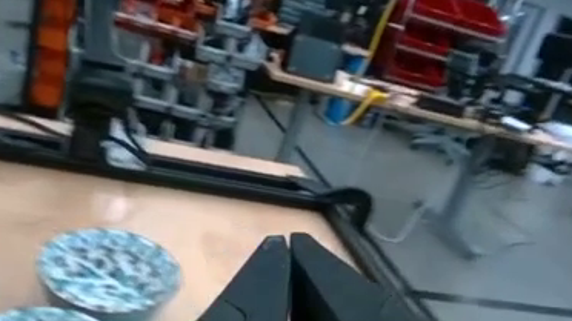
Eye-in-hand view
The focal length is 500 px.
For this image, determine the depth of the point at (528, 301). Answer: 2.65 m
Which would the camera see as farther away: the point at (419, 280) or the point at (449, 5)? Answer: the point at (449, 5)
Is the point at (283, 145) in front of the point at (202, 83), as seen from the camera? Answer: no
